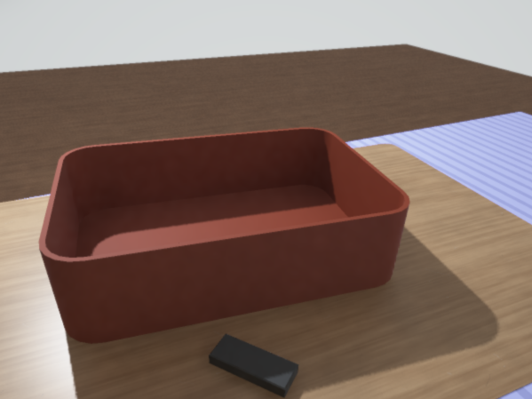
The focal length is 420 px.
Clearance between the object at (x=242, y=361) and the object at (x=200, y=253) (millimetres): 24 mm
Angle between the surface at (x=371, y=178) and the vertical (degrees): 0°
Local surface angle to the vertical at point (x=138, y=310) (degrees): 0°
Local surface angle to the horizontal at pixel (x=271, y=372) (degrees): 0°
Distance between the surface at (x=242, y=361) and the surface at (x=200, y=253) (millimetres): 79 mm
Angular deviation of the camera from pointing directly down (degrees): 60°
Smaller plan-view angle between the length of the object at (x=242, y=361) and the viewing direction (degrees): 64°
